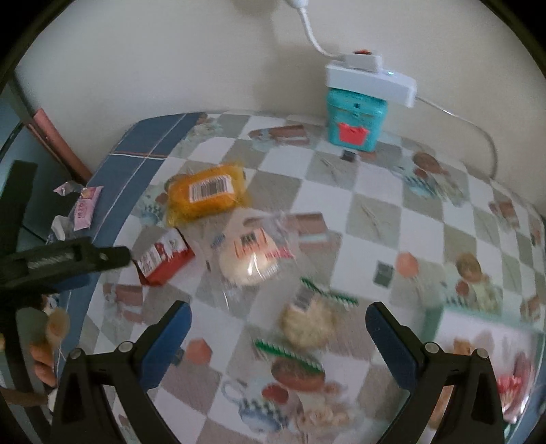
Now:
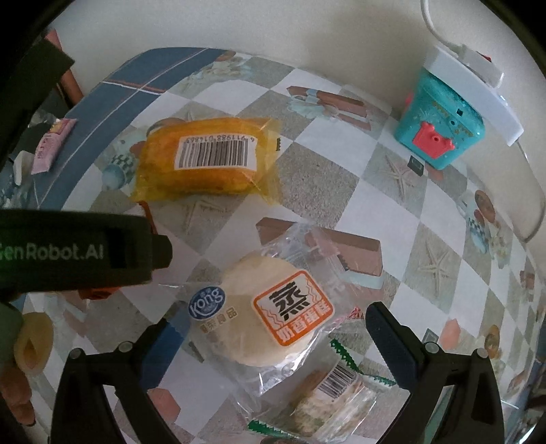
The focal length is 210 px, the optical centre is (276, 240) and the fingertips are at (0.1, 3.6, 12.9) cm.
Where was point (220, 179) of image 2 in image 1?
[217, 203]
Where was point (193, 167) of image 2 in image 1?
[200, 200]
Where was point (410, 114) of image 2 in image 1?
[330, 122]
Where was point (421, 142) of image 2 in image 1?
[345, 138]
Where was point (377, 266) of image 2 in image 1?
[322, 228]
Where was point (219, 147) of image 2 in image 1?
[211, 185]
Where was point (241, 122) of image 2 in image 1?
[220, 168]
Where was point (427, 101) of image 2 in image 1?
[333, 109]
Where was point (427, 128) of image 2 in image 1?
[343, 127]
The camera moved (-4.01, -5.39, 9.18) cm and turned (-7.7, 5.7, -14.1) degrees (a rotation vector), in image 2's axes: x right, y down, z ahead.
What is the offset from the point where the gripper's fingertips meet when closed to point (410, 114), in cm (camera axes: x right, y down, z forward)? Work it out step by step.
In image 1: (330, 122)
Lens distortion: too large to triangulate
Estimated depth ≈ 15.0 cm
Right of the camera ≈ 13.4 cm
Down from the camera ≈ -12.6 cm
Offset = (right, down, depth) − fingertips = (13.4, -12.6, 15.0) − (0.1, 3.6, 12.9) = (13.3, -16.2, 2.1) cm
Between the fingers? no
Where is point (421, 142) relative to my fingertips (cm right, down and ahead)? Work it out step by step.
In image 1: (345, 138)
Lens distortion: too large to triangulate
Estimated depth ≈ 16.4 cm
Right of the camera ≈ 15.1 cm
Down from the camera ≈ -10.2 cm
Offset = (right, down, depth) − fingertips = (15.1, -10.2, 16.4) − (0.1, 3.6, 12.9) = (15.0, -13.8, 3.5) cm
Between the fingers? no
